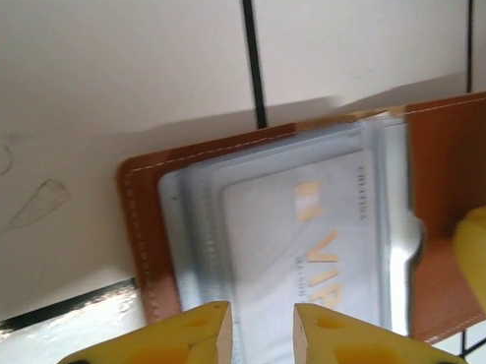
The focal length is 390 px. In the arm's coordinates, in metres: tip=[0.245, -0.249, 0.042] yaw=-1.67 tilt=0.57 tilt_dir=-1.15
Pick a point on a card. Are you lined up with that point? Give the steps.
Card: pixel (308, 237)
Going straight down, the gripper lands at: (228, 287)
Error right in the image: about 0.027 m
Error up in the image: about 0.011 m
Image right, in the arm's axes = (cos(yaw), sin(yaw)) = (cos(-1.67), sin(-1.67)) = (-0.099, -0.995)
Image up, in the arm's axes = (-sin(yaw), cos(yaw)) = (0.995, -0.099)
Move = error right * image right + error up * image up = 0.027 * (-0.099, -0.995) + 0.011 * (0.995, -0.099) = (0.008, -0.028) m
Goal = tip + move = (0.245, -0.249) + (0.008, -0.028) = (0.253, -0.277) m
Length of the move = sqrt(0.008^2 + (-0.028)^2) = 0.029 m
Lined up (within 0.02 m)? 0.029 >= 0.02, so no
